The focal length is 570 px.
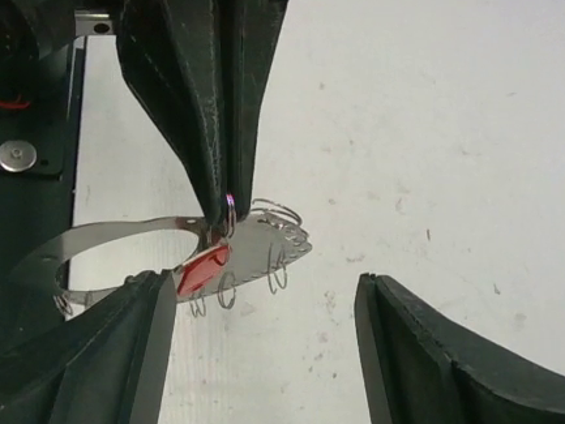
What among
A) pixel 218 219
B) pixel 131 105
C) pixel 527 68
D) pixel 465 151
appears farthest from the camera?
pixel 527 68

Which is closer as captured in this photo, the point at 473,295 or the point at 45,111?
the point at 45,111

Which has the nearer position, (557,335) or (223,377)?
(223,377)

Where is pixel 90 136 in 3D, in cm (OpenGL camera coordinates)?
(-16.9, 6.6, -49.6)

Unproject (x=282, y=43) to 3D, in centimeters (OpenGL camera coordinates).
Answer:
(0.0, 18.3, -61.8)

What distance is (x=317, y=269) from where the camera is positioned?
525mm

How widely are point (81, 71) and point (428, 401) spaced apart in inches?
19.94

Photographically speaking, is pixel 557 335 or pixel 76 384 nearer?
pixel 76 384

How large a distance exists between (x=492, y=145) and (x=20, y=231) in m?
0.520

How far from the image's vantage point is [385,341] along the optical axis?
116 millimetres

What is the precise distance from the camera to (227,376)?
0.458 meters

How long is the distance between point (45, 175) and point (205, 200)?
30.7 centimetres

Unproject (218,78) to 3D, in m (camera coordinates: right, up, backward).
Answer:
(-0.021, 0.044, -0.189)

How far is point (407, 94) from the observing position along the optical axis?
65.6cm

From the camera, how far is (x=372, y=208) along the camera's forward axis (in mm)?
576

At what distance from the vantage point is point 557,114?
0.742m

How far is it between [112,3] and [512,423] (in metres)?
0.202

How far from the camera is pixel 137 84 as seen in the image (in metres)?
0.222

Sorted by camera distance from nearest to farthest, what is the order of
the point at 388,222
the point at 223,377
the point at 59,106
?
the point at 223,377
the point at 59,106
the point at 388,222

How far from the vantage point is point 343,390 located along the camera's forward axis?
0.489 m

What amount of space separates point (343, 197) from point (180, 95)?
38.4cm

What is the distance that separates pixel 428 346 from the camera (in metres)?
0.092

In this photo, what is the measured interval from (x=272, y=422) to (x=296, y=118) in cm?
29.7
